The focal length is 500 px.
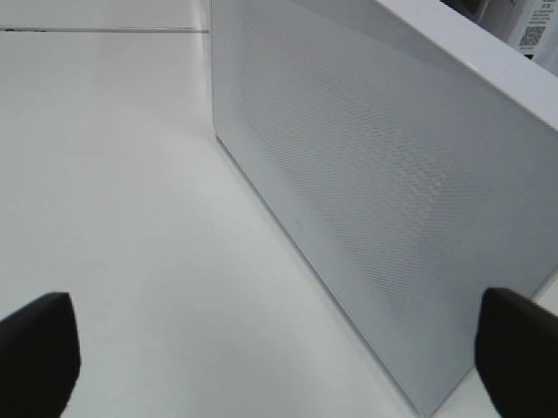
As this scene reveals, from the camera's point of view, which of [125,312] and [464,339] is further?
[125,312]

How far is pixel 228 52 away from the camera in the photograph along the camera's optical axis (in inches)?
16.90

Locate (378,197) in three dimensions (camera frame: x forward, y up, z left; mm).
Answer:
(306, 7, -61)

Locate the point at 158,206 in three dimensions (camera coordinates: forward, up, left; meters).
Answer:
(0.473, 0.002, 0.114)

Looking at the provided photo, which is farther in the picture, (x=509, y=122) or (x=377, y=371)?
(x=377, y=371)

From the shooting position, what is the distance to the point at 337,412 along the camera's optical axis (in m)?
0.361

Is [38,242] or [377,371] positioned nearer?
[377,371]

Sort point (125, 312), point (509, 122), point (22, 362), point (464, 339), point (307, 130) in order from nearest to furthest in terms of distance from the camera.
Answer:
point (22, 362) < point (509, 122) < point (464, 339) < point (307, 130) < point (125, 312)

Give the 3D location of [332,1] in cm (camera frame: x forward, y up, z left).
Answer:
(27.8, 11.7, -3.0)

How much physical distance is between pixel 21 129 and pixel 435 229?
1.484 feet

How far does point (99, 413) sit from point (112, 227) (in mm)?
165

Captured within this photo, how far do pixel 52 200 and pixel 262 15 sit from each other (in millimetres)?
266

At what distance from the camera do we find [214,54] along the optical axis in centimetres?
45.3

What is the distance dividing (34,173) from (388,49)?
0.382 metres

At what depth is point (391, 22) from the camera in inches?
9.58

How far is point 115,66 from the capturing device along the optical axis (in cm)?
61.3

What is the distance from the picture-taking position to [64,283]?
415 mm

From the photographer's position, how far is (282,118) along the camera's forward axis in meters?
0.382

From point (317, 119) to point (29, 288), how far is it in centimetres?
27.1

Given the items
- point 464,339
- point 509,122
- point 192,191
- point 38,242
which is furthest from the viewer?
point 192,191

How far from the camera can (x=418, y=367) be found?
33.9 cm

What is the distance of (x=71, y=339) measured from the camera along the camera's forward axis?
0.117 m

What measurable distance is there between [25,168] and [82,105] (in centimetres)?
10.6
